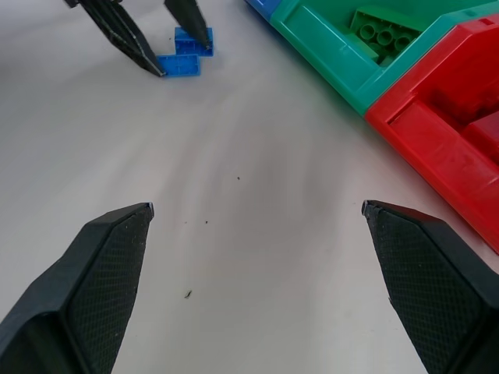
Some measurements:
which way does the red block at (447, 93) need to move to get to the blue block at (184, 65)? left or right? -> Left.
I need to know whether the blue block at (184, 65) is narrow enough for fingers that open to 4 centimeters. Is it? Answer yes or no. -> Yes.
